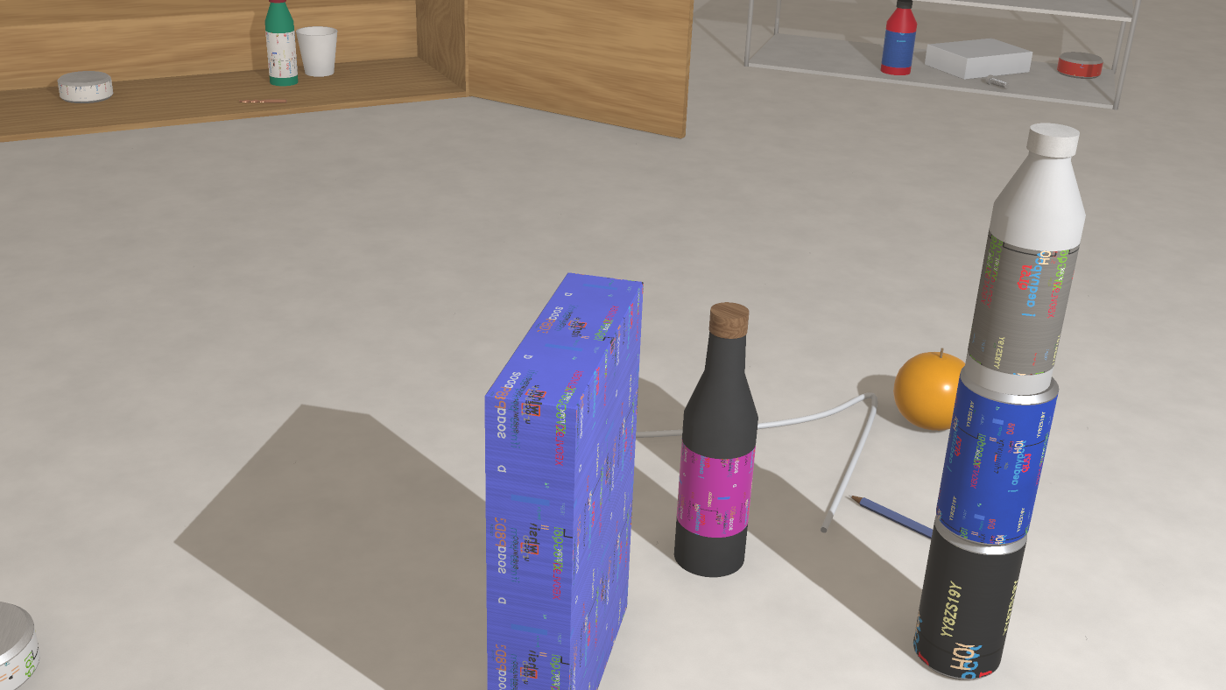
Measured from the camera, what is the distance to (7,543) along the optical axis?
1.083 meters

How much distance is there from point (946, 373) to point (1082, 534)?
0.672ft

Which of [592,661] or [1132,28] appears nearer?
[592,661]

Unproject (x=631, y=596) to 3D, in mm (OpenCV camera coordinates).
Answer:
(15, 204, 1049)

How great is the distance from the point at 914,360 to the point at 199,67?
1.583 meters

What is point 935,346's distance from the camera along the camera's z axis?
1.482 meters

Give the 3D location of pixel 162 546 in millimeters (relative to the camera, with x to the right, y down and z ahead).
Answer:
(-378, 169, 1086)

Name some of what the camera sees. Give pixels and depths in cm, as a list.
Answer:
- bottle [717,454]: 102.2 cm

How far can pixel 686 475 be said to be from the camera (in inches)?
41.27

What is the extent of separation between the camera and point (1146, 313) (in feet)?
5.204

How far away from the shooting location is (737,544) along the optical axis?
107.0cm

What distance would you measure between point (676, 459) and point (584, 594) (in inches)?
16.00

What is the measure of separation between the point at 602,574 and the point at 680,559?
0.640 ft

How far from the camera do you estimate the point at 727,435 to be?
3.329 feet

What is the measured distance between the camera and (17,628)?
0.934m

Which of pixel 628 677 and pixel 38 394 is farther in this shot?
pixel 38 394

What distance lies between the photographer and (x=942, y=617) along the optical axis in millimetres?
954

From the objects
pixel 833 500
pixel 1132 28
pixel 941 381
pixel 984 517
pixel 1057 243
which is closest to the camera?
pixel 1057 243
